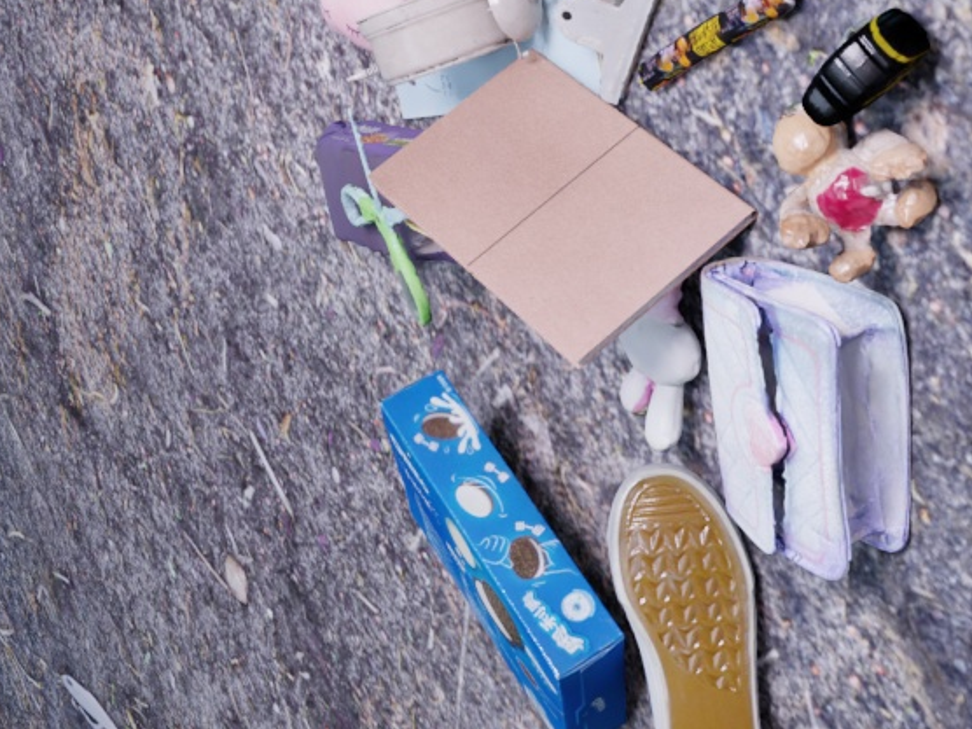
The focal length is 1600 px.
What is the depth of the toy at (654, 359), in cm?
101.3
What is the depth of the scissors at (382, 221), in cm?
110.4
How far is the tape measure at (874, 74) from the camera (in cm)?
80.0
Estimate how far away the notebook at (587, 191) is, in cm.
97.8
